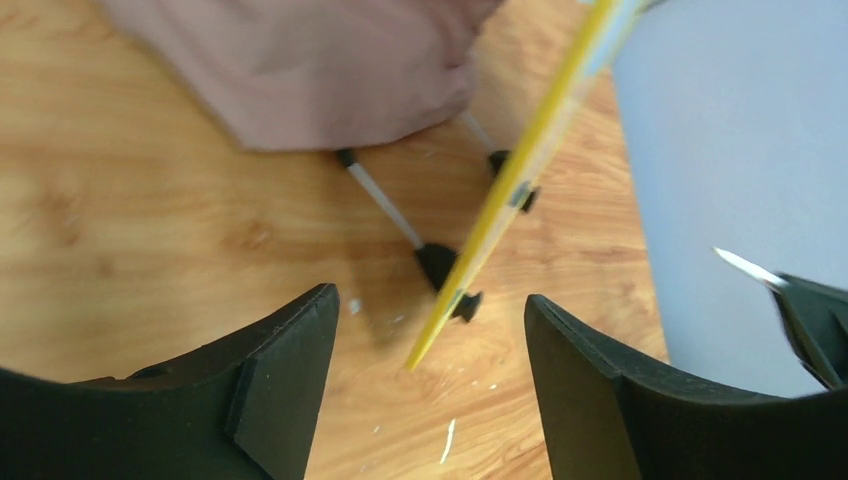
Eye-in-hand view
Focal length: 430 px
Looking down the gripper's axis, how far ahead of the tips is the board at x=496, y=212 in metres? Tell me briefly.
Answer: Roughly 0.032 metres ahead of the tips.
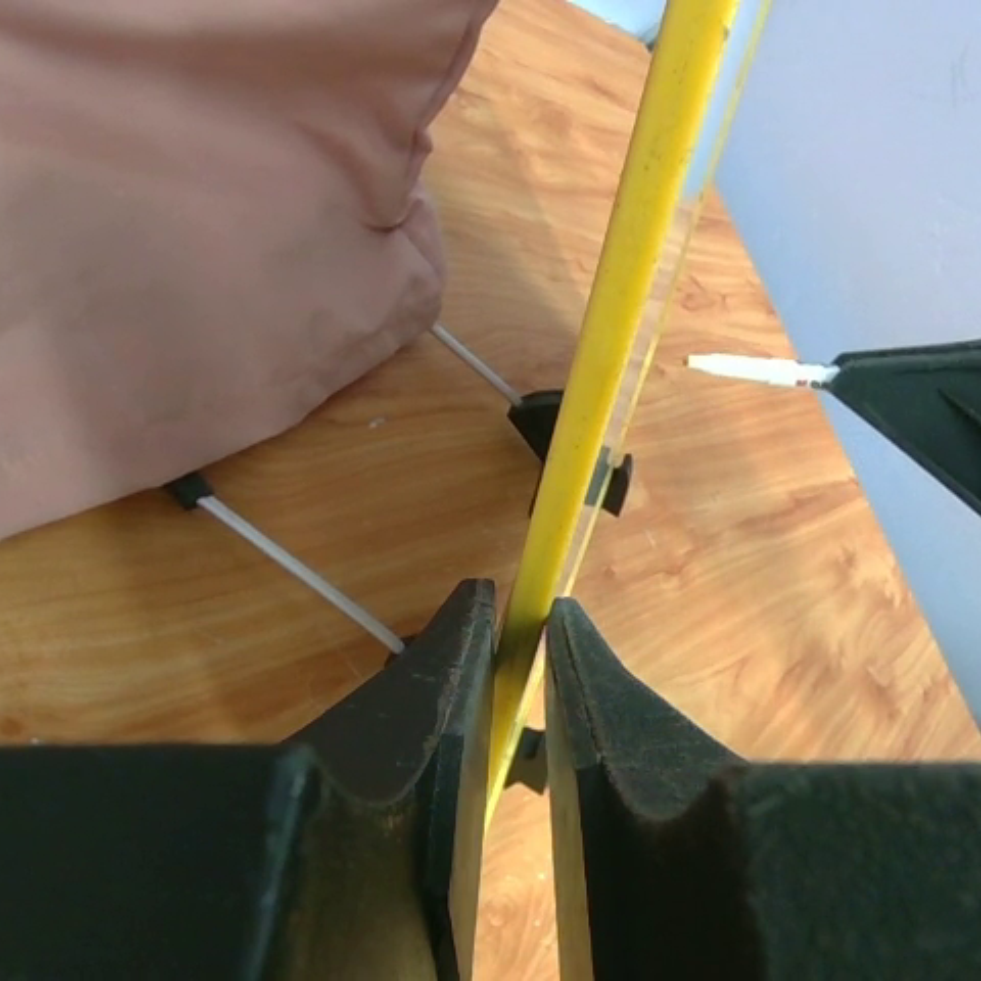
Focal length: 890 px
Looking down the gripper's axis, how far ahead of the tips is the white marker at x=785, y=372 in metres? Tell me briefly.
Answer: Roughly 0.158 metres ahead of the tips.
